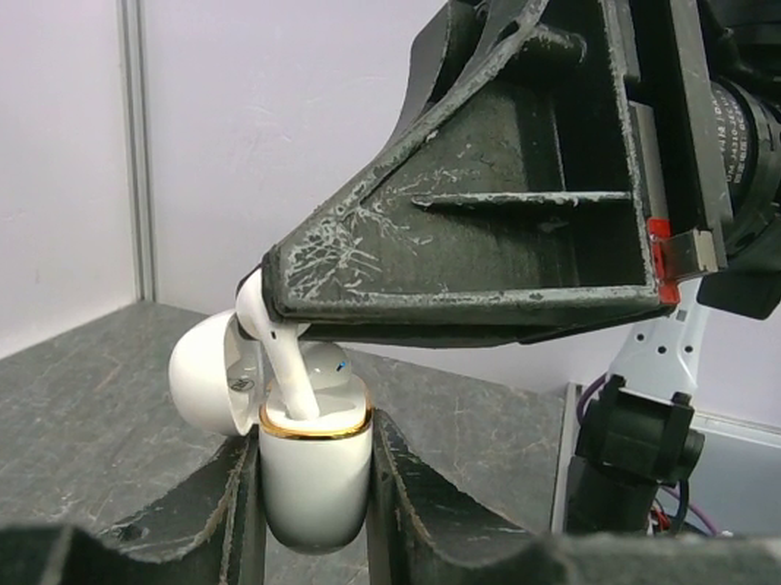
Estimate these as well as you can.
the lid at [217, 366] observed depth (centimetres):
10.7
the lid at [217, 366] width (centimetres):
2.0
